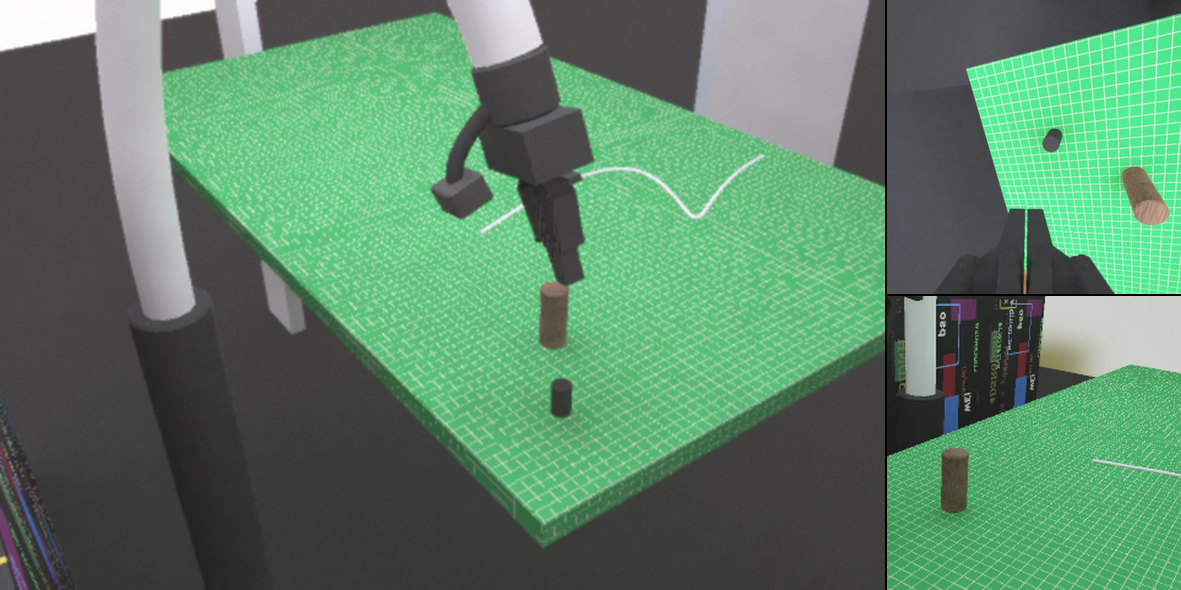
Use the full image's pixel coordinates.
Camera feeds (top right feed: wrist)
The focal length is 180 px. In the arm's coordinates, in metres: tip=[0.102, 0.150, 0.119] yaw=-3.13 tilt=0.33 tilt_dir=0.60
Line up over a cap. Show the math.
Cap: at (1052, 140)
Where the gripper would land: (1054, 150)
Error right in the image ~ -0.002 m
Error up in the image ~ 0.012 m
Image right, in the arm's axes = (cos(yaw), sin(yaw)) = (cos(-3.13), sin(-3.13)) = (-1.000, -0.012)
Image up, in the arm's axes = (-sin(yaw), cos(yaw)) = (0.012, -1.000)
Move = error right * image right + error up * image up = -0.002 * (-1.000, -0.012) + 0.012 * (0.012, -1.000) = (0.002, -0.012) m
New position = tip + move = (0.102, 0.150) + (0.002, -0.012) = (0.104, 0.138) m
Length of the move = sqrt(0.002**2 + (-0.012)**2) = 0.012 m
Lined up to begin with (within 0.02 m)? 0.012 < 0.02, so yes
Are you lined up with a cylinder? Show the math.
Cylinder: at (1144, 197)
Where the gripper would land: (1054, 150)
Error right in the image ~ 0.089 m
Error up in the image ~ -0.022 m
Image right, in the arm's axes = (cos(yaw), sin(yaw)) = (cos(-3.13), sin(-3.13)) = (-1.000, -0.012)
Image up, in the arm's axes = (-sin(yaw), cos(yaw)) = (0.012, -1.000)
Move = error right * image right + error up * image up = 0.089 * (-1.000, -0.012) + (-0.022) * (0.012, -1.000) = (-0.089, 0.021) m
New position = tip + move = (0.102, 0.150) + (-0.089, 0.021) = (0.013, 0.171) m
Length of the move = sqrt((-0.089)**2 + 0.021**2) = 0.091 m
Lined up (within 0.02 m)? 0.091 >= 0.02, so no
